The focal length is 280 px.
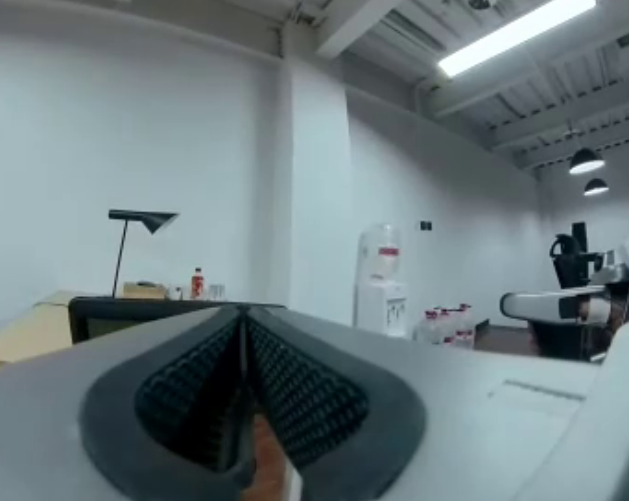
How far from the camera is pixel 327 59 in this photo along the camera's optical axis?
6.476ft

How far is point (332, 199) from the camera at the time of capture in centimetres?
198.0

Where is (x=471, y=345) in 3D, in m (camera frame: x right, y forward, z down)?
(1.723, 3.083, 1.087)

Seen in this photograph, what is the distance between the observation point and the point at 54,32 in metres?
0.87

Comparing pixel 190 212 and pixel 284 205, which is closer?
pixel 190 212

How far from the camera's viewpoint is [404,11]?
180.9cm

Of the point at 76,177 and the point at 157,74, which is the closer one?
the point at 76,177

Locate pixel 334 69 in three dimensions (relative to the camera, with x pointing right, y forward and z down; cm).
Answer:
(24.4, 202.3, -149.1)

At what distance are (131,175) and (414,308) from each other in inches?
112.70

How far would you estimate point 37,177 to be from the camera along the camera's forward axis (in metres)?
1.02

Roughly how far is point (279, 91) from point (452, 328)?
286.3 cm

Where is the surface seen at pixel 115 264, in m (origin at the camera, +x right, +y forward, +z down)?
(-1.134, 1.369, 0.144)

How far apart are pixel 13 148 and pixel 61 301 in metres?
0.97

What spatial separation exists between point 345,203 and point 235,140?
36.59 inches

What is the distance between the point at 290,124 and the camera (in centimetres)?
180.4

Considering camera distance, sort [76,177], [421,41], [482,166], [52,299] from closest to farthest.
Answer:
[52,299], [76,177], [421,41], [482,166]

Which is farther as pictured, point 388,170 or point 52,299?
point 388,170

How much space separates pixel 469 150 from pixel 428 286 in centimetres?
215.5

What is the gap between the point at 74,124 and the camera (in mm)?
1100

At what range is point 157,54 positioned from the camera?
1.34 meters

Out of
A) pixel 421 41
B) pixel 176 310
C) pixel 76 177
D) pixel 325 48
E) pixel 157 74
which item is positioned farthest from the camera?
pixel 421 41

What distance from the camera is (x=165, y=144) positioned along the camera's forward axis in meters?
1.46

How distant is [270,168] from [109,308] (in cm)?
165.9
